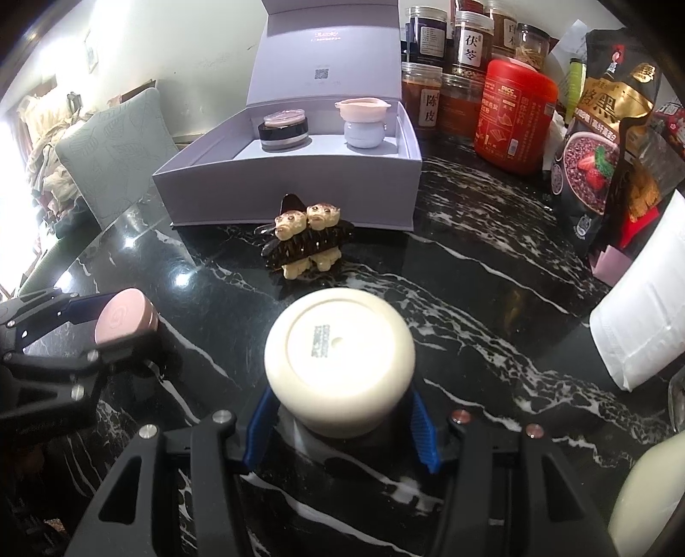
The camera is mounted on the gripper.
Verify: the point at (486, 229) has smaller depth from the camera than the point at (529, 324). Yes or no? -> No.
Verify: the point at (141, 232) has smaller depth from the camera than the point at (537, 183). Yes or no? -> Yes.
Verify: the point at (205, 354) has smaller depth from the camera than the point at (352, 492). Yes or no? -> No.
